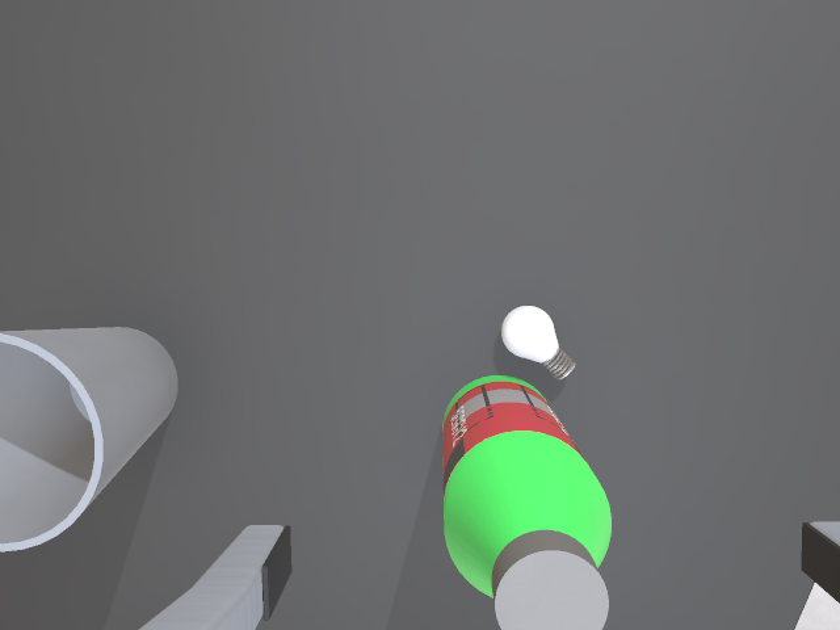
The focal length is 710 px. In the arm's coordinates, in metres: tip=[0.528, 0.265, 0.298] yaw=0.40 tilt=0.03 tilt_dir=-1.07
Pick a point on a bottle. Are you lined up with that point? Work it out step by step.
Bottle: pixel (523, 508)
Spot straight below the gripper: (480, 361)
Gap right in the picture ~ 0.004 m
Gap up in the picture ~ -0.019 m
Picture right, in the arm's axes = (cos(yaw), sin(yaw)) = (cos(0.40), sin(0.40)) = (0.921, 0.389)
Picture up, in the arm's axes = (-sin(yaw), cos(yaw)) = (-0.389, 0.921)
Move = gap right * picture right + gap up * picture up = 0.004 * (0.921, 0.389) + (-0.019) * (-0.389, 0.921) = (0.011, -0.016) m
Goal = tip + move = (0.528, 0.265) + (0.011, -0.016) = (0.539, 0.249) m
Distance to move = sqrt(0.011**2 + (-0.016)**2) = 0.019 m
Lined up (within 0.02 m)? 0.019 < 0.02, so yes
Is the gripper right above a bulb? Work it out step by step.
Bulb: pixel (536, 339)
Spot straight below the gripper: (480, 361)
Gap right in the picture ~ 0.023 m
Gap up in the picture ~ 0.014 m
Picture right, in the arm's axes = (cos(yaw), sin(yaw)) = (cos(0.40), sin(0.40)) = (0.921, 0.389)
Picture up, in the arm's axes = (-sin(yaw), cos(yaw)) = (-0.389, 0.921)
Move = gap right * picture right + gap up * picture up = 0.023 * (0.921, 0.389) + 0.014 * (-0.389, 0.921) = (0.016, 0.022) m
Goal = tip + move = (0.528, 0.265) + (0.016, 0.022) = (0.544, 0.287) m
Distance to move = sqrt(0.016**2 + 0.022**2) = 0.027 m
Lined up (within 0.02 m)? 0.027 >= 0.02, so no
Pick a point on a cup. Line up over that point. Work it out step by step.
Cup: pixel (59, 424)
Spot straight below the gripper: (480, 361)
Gap right in the picture ~ -0.201 m
Gap up in the picture ~ -0.024 m
Picture right, in the arm's axes = (cos(yaw), sin(yaw)) = (cos(0.40), sin(0.40)) = (0.921, 0.389)
Picture up, in the arm's axes = (-sin(yaw), cos(yaw)) = (-0.389, 0.921)
Move = gap right * picture right + gap up * picture up = -0.201 * (0.921, 0.389) + (-0.024) * (-0.389, 0.921) = (-0.176, -0.100) m
Goal = tip + move = (0.528, 0.265) + (-0.176, -0.100) = (0.352, 0.165) m
Distance to move = sqrt((-0.176)**2 + (-0.100)**2) = 0.202 m
Lined up already (within 0.02 m)? 0.202 >= 0.02, so no
